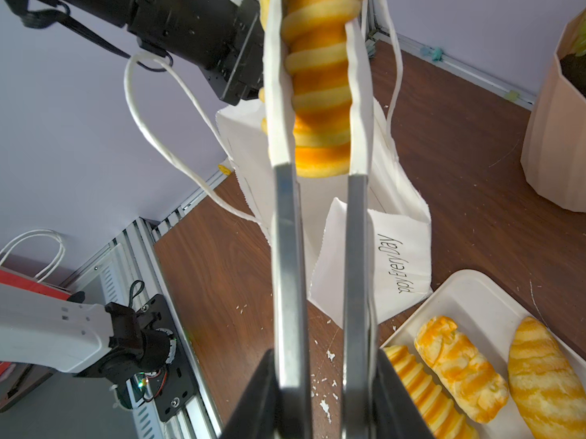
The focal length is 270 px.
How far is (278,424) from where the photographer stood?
2.56 inches

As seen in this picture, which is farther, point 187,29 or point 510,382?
point 510,382

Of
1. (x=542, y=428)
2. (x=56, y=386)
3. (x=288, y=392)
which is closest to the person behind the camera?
(x=288, y=392)

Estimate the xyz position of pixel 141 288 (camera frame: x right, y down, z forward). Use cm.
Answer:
(-31.5, 13.4, 59.2)

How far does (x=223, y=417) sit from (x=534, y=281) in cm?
48.9

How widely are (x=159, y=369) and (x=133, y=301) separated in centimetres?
17.0

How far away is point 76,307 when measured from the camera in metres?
0.379

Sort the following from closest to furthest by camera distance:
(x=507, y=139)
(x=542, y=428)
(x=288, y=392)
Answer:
(x=288, y=392), (x=542, y=428), (x=507, y=139)

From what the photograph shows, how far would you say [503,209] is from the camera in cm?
39.7

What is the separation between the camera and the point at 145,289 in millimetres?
596

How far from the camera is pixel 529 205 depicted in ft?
1.271

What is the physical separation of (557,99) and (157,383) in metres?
0.699

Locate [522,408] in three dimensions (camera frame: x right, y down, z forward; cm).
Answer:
(26.1, 20.0, 29.1)

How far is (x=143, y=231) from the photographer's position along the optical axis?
2.196ft

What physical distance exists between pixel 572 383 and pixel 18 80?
831mm

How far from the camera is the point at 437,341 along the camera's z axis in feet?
1.113

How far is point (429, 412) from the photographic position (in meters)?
0.312

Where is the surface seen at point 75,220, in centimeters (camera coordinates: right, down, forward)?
(-46.8, 0.0, 61.6)

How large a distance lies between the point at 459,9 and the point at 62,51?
2.275 ft

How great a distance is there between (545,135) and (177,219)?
709 mm

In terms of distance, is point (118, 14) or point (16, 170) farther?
point (16, 170)

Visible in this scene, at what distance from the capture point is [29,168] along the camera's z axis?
0.521 metres

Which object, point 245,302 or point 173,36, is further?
point 245,302
